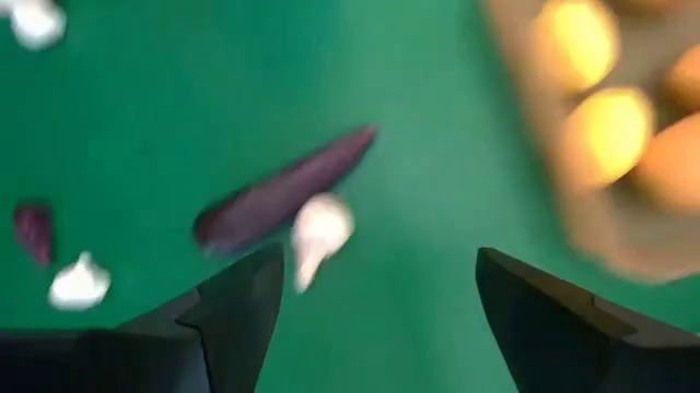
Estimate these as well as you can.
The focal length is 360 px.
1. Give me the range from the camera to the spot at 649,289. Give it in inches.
Looks like 9.8 in.
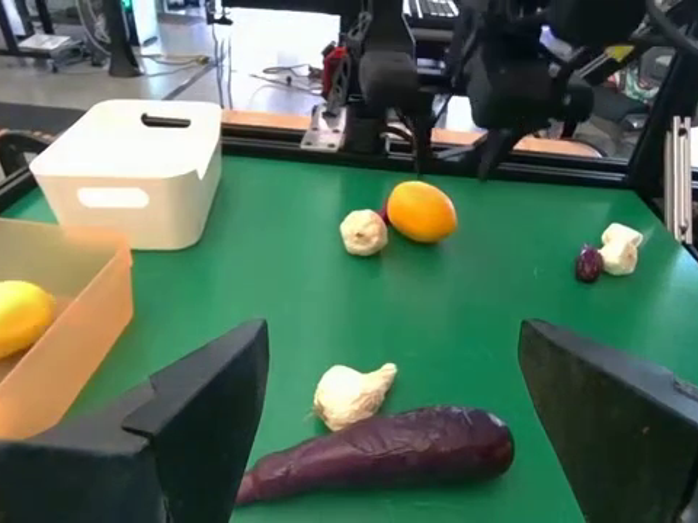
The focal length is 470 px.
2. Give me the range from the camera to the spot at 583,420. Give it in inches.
Looks like 3.2 in.
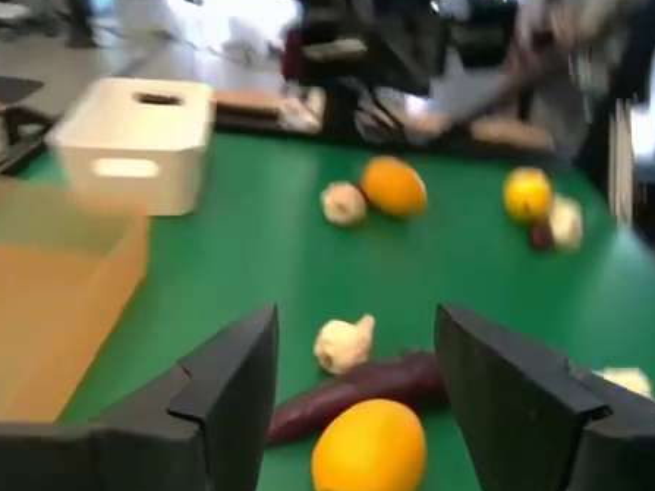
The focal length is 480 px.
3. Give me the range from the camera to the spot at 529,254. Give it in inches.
Looks like 20.2 in.
